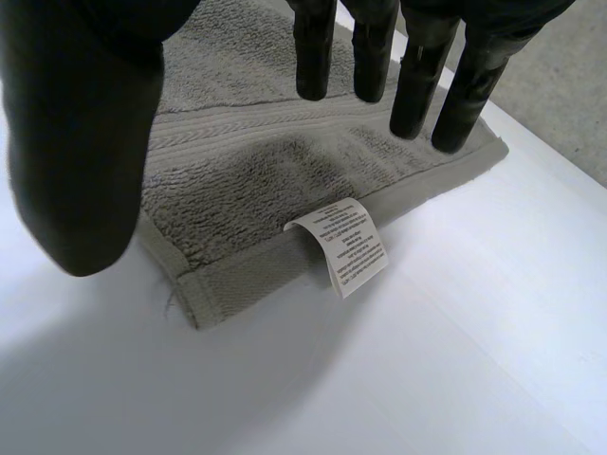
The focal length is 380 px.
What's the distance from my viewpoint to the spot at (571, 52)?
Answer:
approx. 53.2 centimetres
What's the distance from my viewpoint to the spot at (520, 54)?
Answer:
approx. 56.6 centimetres
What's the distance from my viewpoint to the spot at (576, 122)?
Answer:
approx. 55.6 centimetres
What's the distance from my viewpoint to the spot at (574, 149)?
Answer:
approx. 56.8 centimetres
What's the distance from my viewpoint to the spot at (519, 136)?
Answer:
approx. 54.9 centimetres
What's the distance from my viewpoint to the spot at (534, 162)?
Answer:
approx. 49.9 centimetres
